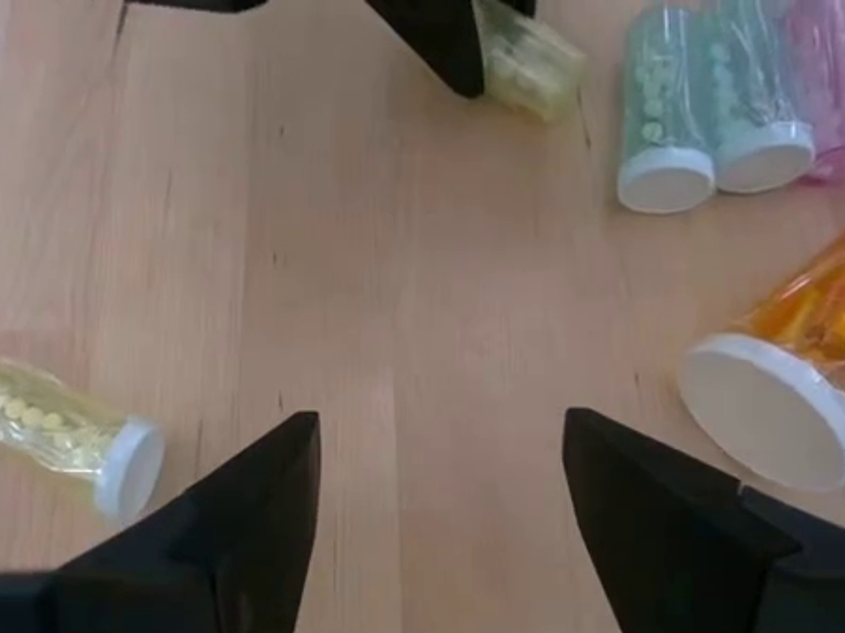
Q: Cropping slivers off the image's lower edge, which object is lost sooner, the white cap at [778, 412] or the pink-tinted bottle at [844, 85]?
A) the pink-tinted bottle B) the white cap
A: B)
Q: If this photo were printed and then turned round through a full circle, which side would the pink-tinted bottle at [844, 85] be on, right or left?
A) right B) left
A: A)
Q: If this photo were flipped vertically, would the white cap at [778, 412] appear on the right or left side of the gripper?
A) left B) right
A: B)
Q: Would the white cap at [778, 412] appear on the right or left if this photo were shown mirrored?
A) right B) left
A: B)
